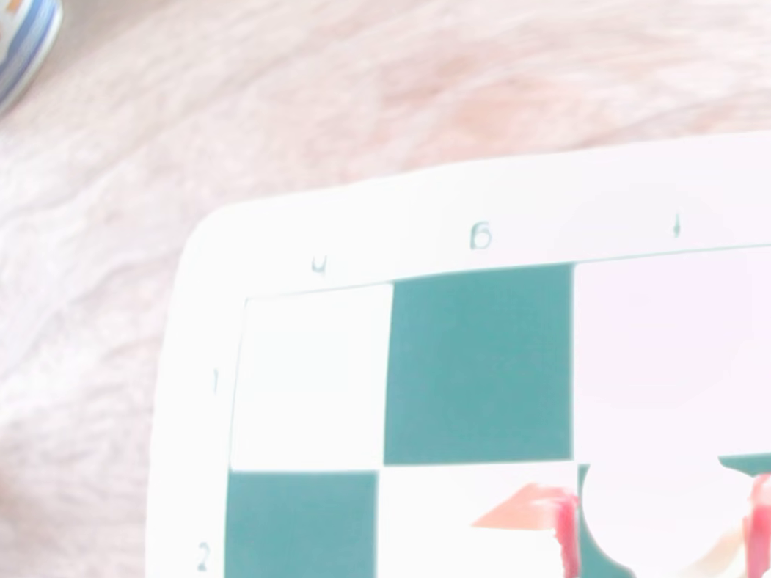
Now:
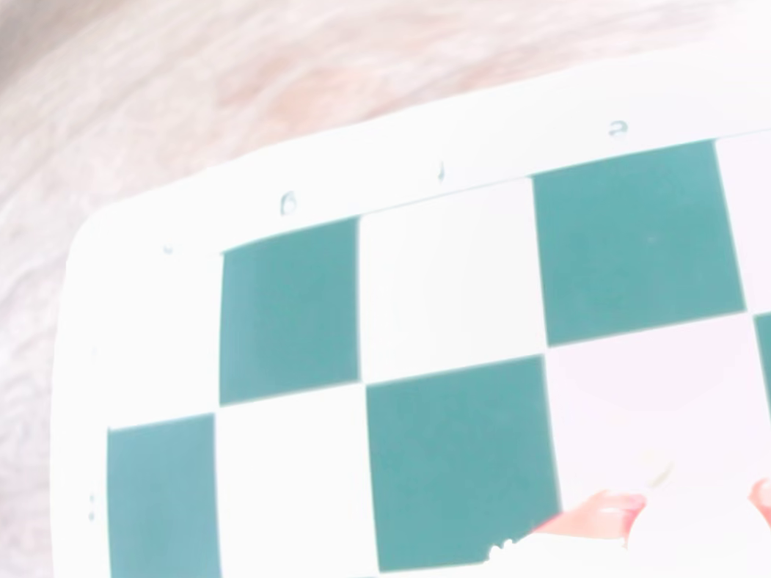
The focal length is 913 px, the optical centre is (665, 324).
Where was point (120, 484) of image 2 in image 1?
[244, 535]
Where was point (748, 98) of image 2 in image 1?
out of view
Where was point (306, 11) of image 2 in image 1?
[495, 7]
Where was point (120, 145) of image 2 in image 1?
[253, 131]
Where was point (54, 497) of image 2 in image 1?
[151, 535]
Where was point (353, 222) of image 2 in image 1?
[566, 269]
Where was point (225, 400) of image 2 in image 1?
[392, 459]
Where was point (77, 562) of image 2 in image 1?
out of view
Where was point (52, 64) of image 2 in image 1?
[162, 23]
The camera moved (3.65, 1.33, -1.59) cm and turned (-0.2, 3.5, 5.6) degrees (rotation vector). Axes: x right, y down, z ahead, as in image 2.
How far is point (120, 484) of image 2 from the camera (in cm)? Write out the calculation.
Match in image 1: (244, 535)
Lens distortion: too large to triangulate
Estimated depth ≈ 16.9 cm
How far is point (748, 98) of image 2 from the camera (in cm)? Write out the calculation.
Match in image 1: out of view, so can't triangulate
Estimated depth ≈ 17.7 cm
